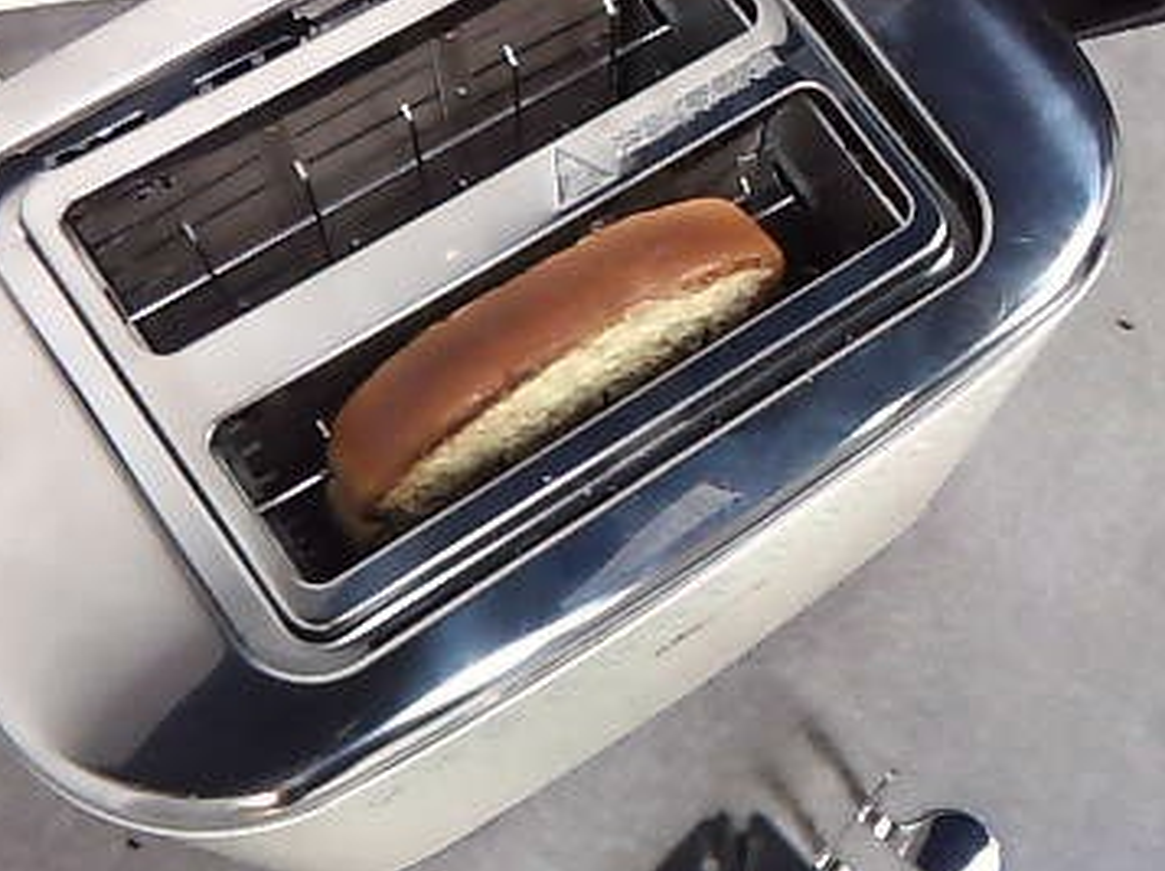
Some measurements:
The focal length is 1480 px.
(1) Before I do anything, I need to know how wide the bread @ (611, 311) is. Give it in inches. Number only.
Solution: 1.1
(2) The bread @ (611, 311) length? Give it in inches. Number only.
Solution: 3.6
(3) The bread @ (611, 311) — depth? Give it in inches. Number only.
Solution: 10.4
